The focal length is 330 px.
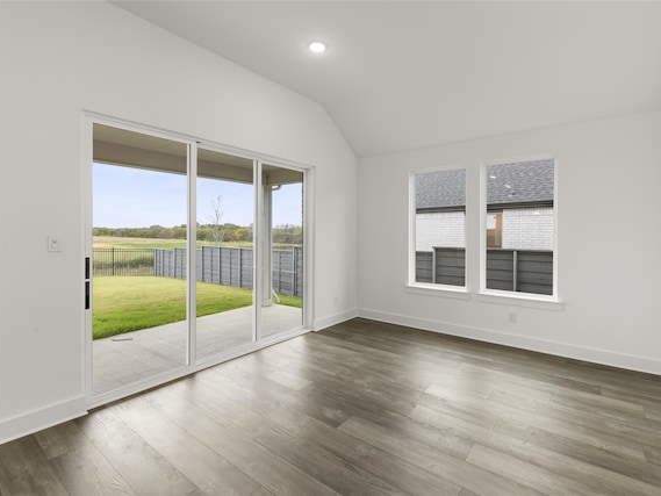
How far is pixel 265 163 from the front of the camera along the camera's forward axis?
4.04 m

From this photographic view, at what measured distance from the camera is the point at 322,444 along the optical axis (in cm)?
214

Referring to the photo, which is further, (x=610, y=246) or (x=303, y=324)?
(x=303, y=324)

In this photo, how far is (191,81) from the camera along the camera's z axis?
3.20 meters

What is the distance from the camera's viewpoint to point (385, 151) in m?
4.99

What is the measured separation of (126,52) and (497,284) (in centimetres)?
455

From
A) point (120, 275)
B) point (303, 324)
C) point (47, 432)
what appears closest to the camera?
point (47, 432)

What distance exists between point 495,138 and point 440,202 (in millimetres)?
1060

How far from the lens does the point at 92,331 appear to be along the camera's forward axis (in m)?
2.67

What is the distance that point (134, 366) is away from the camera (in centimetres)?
318

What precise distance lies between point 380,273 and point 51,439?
3.98 meters

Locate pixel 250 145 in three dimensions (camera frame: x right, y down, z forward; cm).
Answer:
(-88, -113, 373)

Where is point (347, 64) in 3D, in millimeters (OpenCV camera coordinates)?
(189, -1916, 3481)

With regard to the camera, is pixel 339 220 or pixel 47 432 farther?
pixel 339 220

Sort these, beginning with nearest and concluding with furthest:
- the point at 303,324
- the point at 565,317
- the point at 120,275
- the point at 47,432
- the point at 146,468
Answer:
the point at 146,468, the point at 47,432, the point at 120,275, the point at 565,317, the point at 303,324

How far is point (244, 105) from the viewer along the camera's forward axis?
3661mm

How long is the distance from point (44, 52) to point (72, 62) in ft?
0.50

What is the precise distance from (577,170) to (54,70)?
4.76m

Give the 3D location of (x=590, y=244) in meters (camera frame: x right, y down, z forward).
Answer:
(2.78, -0.04, 3.44)

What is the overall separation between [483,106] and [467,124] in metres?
0.34

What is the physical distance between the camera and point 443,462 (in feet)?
6.38

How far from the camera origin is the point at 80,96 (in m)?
2.55

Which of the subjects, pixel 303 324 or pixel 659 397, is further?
pixel 303 324
